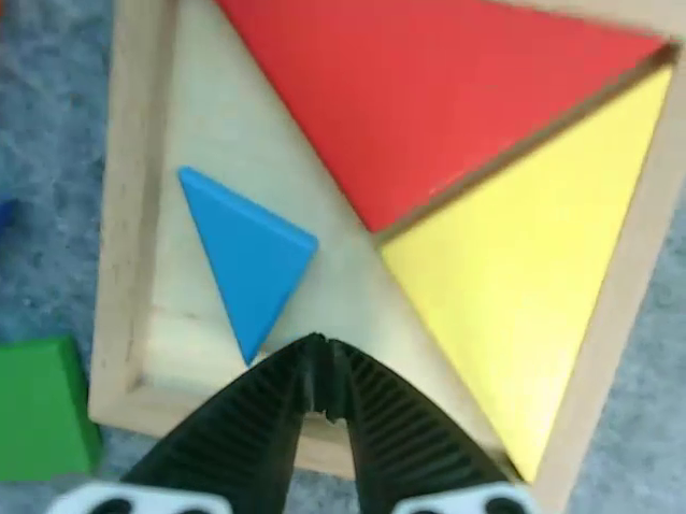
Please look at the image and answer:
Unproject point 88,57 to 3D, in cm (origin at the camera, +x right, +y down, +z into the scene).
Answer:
(-5.7, -4.5, 11.0)

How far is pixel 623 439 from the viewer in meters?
0.12

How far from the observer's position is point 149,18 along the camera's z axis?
98mm

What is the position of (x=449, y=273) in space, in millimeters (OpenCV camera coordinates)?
(23, 4, 104)

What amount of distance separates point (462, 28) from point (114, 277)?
0.09 m

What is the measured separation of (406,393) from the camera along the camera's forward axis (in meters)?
0.10

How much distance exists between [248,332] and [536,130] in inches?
2.97

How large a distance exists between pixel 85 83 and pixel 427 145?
0.08 metres

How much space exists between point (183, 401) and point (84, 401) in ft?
0.09

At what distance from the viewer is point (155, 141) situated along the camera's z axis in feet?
0.35

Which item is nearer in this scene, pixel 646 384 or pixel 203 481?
pixel 203 481

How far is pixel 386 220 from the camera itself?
0.10 meters

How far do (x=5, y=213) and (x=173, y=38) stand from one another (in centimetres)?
5.9

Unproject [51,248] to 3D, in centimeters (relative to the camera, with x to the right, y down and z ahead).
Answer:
(-7.2, -0.2, 12.2)

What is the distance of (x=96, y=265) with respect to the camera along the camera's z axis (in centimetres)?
12.1

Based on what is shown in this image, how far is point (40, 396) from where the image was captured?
0.399ft

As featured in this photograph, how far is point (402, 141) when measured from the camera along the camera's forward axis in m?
0.10

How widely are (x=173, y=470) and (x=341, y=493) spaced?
2.47 inches

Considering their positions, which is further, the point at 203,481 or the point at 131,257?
the point at 131,257

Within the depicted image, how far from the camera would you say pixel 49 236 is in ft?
0.40
